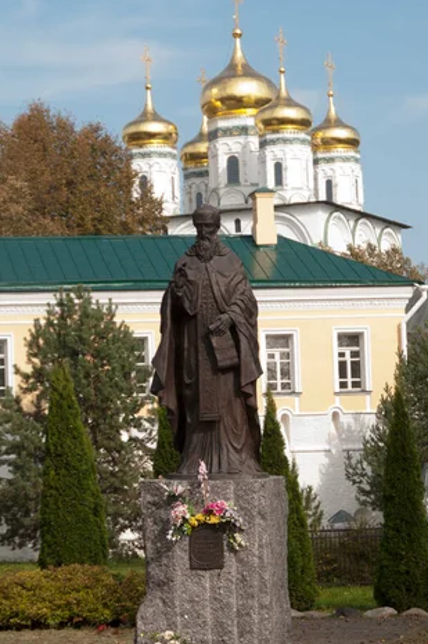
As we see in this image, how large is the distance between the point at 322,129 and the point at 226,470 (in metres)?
67.3

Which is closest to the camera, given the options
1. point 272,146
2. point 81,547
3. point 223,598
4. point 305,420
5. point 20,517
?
point 223,598

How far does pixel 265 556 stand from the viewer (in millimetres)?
9734

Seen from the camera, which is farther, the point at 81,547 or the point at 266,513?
the point at 81,547

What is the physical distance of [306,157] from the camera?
2706 inches

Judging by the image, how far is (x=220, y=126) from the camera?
6965 centimetres

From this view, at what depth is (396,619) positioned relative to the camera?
1612cm

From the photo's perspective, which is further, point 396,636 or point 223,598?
point 396,636

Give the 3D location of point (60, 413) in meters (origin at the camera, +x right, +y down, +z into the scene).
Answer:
(-1.96, 1.17, 19.85)

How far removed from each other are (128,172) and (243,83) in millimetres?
24685

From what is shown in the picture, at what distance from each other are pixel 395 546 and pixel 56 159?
28694 mm

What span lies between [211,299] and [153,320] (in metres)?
21.1

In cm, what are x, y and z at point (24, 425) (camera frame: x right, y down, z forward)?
(-331, 181, 2716)

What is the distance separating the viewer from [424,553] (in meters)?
18.1

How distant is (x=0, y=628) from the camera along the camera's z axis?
15803 millimetres

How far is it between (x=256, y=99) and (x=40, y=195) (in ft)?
85.9

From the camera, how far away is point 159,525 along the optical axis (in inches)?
389

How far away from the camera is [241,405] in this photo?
1008 centimetres

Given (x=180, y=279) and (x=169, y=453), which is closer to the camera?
(x=180, y=279)

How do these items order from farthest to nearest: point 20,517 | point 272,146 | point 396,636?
1. point 272,146
2. point 20,517
3. point 396,636

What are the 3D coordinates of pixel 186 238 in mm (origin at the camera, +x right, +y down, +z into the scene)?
(-596, -1787, 33537)

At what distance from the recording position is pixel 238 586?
31.9 ft

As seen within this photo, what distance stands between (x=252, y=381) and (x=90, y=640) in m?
5.07
